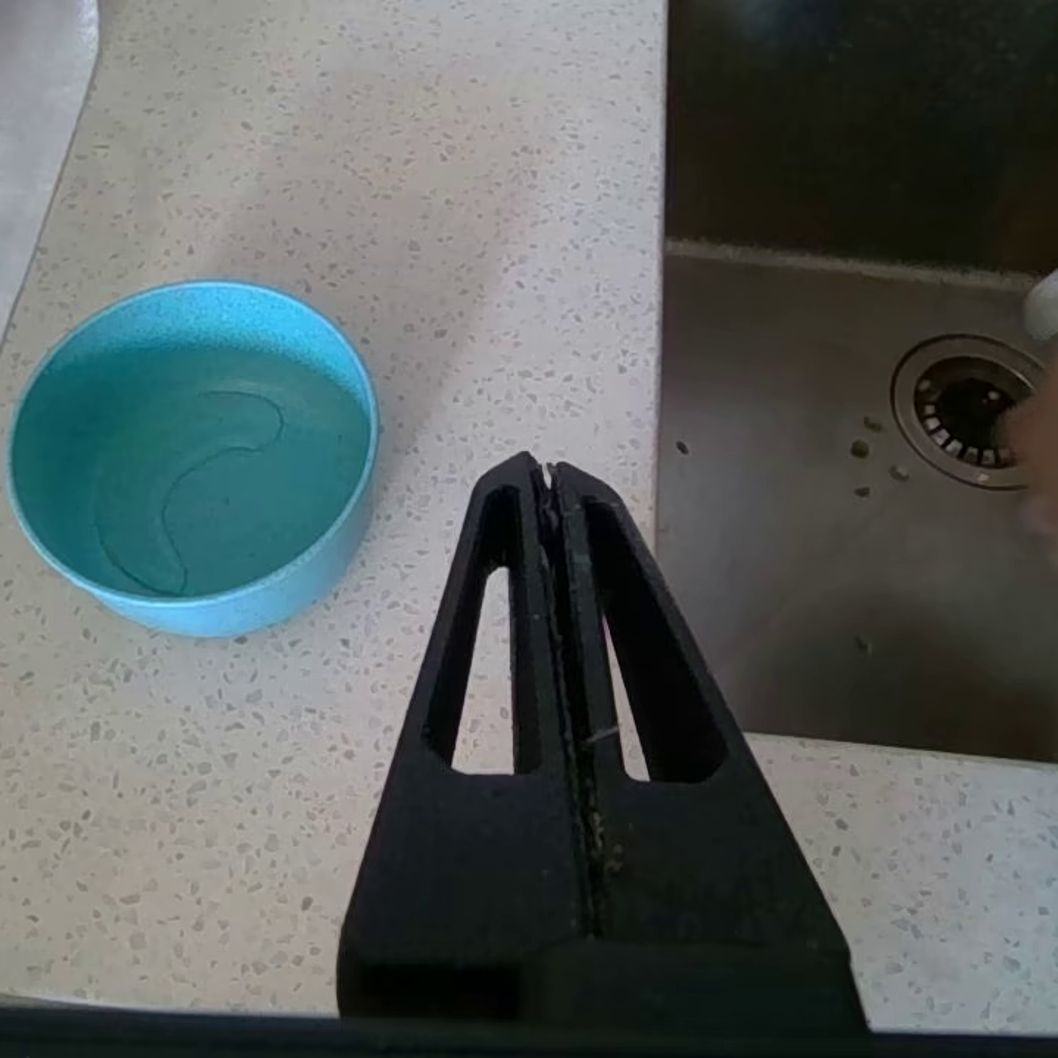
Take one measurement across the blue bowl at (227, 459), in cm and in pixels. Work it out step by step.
Real span ≈ 11.5 cm
Endpoints: (9, 437), (370, 474)
Span in pixels = √((370 - 9)² + (474 - 437)²) = 363 px
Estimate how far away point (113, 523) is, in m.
0.325
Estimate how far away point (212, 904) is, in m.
0.285
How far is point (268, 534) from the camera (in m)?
0.332
